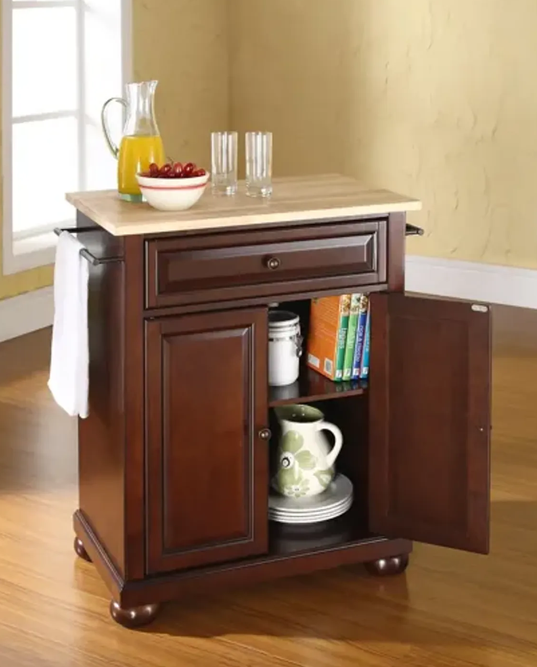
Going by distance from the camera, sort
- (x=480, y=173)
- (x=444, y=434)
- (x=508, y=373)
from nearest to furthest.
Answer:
(x=444, y=434) → (x=508, y=373) → (x=480, y=173)

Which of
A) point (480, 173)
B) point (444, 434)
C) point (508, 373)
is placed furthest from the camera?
point (480, 173)

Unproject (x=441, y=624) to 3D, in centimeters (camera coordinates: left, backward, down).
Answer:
(-35, -263, 59)

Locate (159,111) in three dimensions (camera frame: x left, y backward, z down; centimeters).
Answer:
(44, -526, -89)

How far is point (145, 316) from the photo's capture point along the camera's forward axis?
8.09 feet

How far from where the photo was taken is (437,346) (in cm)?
261

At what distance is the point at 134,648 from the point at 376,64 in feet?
10.7

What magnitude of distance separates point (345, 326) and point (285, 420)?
10.0 inches

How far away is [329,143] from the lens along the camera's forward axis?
542 cm

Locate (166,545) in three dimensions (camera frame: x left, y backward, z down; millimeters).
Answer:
(203, -2609, 422)

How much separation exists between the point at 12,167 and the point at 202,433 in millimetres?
2414

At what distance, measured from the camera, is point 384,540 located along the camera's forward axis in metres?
2.80

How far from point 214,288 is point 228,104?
3.25 metres

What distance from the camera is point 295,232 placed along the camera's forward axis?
2.55 metres

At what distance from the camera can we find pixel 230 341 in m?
2.55

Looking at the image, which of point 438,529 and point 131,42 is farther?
point 131,42

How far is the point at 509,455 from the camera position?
356 cm

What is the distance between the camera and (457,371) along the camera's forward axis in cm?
260

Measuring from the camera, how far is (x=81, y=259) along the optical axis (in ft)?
8.37

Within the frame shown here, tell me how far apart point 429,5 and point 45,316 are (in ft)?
6.24

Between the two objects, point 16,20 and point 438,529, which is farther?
point 16,20

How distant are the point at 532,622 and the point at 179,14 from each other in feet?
10.9
